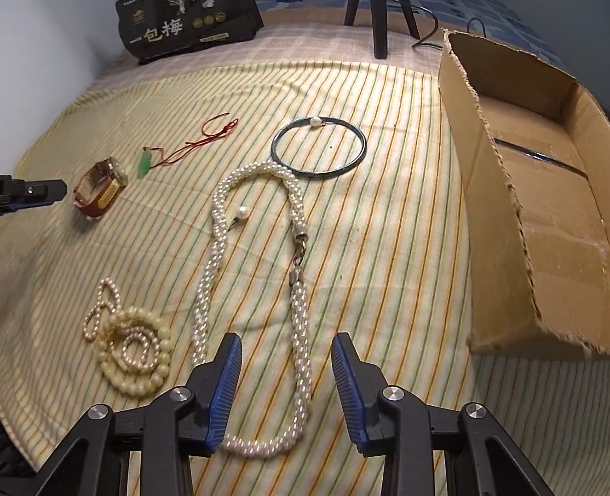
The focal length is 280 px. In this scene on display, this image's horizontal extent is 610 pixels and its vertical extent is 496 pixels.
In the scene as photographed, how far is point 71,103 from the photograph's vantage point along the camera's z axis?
14.32 inches

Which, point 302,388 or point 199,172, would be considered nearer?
point 302,388

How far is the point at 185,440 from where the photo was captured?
57 millimetres

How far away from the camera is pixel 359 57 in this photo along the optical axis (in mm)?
269

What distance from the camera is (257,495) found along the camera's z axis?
0.341 feet

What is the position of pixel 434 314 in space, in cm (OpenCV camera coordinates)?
(6.9, 3.4, 13.8)

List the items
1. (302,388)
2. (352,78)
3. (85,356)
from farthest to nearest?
1. (352,78)
2. (85,356)
3. (302,388)

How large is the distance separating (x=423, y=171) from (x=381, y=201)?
4.2 centimetres

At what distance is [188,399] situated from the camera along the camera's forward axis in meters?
0.07

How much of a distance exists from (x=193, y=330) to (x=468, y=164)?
19.3 centimetres

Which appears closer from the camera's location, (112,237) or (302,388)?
(302,388)

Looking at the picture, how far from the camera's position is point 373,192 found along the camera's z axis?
17.5 cm

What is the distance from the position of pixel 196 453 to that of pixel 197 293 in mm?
106

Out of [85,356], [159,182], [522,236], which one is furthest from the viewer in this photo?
[159,182]

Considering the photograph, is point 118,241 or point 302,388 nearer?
point 302,388

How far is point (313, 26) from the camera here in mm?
334

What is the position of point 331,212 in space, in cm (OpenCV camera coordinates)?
(1.6, -2.2, 17.2)

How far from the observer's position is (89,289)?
0.17 metres

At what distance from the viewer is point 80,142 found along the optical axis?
271 mm

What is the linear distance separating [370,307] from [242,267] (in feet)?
0.25

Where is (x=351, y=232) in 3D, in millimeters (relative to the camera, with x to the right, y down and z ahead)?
(27, -9, 164)

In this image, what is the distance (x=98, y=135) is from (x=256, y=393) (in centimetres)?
35.1

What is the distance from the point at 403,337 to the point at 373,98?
19.9 centimetres
